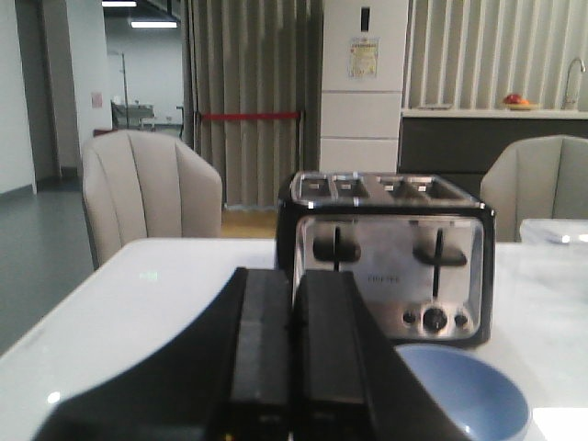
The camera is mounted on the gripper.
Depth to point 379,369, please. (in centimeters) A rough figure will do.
about 8 centimetres
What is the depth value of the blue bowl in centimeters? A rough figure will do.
about 43 centimetres
